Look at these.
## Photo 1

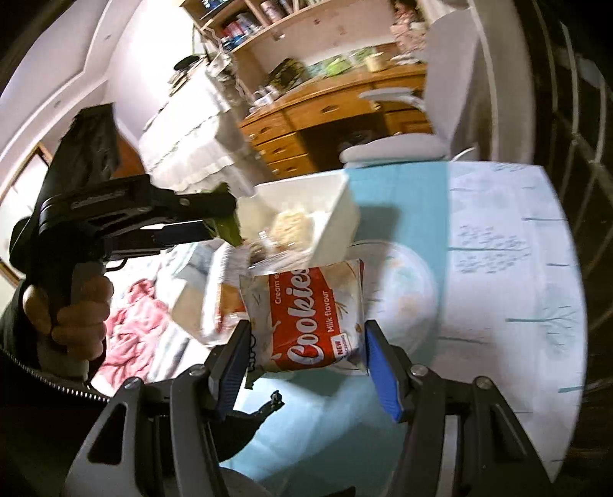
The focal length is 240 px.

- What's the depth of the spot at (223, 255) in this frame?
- Depth: 0.319 metres.
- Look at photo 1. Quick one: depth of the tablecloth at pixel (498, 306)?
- Close to 0.212 metres.
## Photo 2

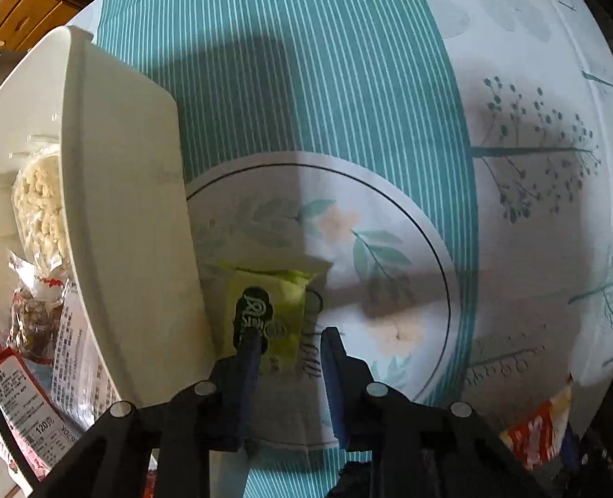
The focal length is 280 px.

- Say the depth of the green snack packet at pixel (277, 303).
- Somewhere near 0.133 metres.
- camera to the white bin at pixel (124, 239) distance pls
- About 0.095 metres.
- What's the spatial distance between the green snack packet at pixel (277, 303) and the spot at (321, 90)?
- My estimate is 0.104 metres.
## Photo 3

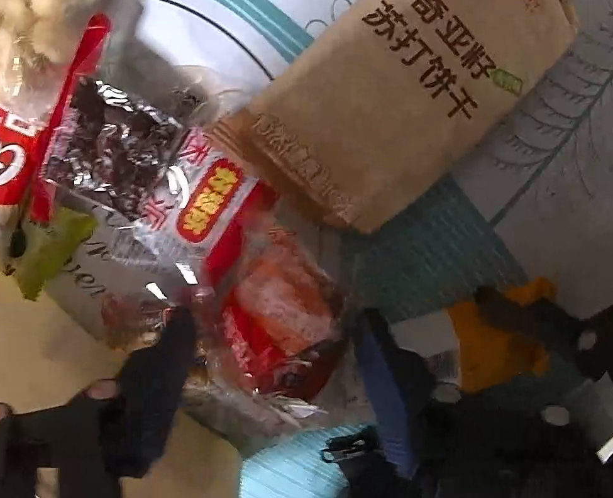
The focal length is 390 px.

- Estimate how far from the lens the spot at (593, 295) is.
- 0.156 metres.
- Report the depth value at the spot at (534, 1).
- The depth is 0.097 metres.
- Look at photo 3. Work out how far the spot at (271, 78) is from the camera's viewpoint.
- About 0.121 metres.
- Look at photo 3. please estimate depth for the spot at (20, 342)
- 0.129 metres or so.
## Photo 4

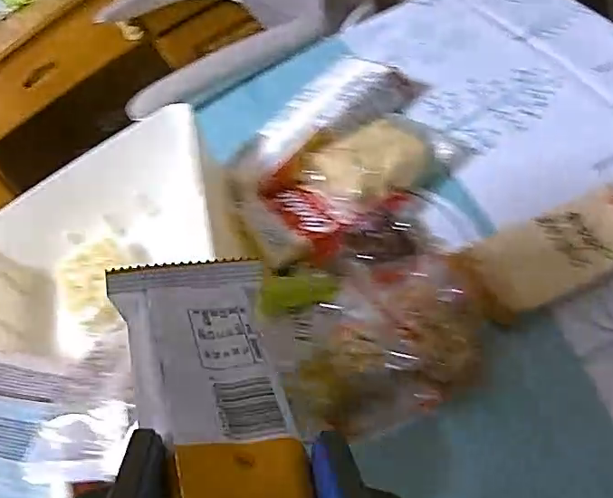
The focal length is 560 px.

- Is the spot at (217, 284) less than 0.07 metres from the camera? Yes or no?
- no
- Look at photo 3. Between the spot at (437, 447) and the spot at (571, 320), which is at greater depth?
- I think the spot at (571, 320).
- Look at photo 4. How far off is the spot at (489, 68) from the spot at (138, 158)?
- Approximately 0.297 metres.
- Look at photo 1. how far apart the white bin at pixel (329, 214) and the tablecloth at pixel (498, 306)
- Straight line: 0.245 metres.
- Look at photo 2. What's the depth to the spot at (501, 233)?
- About 0.119 metres from the camera.
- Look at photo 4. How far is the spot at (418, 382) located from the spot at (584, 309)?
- Around 0.104 metres.
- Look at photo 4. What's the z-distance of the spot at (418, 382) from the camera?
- Maybe 0.266 metres.
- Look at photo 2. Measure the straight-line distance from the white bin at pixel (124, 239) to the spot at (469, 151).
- Close to 0.157 metres.
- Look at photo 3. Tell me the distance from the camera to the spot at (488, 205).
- The camera is 0.138 metres from the spot at (488, 205).
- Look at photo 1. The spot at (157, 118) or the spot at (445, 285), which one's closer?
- Looks like the spot at (445, 285).
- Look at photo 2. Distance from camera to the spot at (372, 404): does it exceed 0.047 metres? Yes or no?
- yes
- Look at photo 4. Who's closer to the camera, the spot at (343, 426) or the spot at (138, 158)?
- The spot at (343, 426) sits closer.
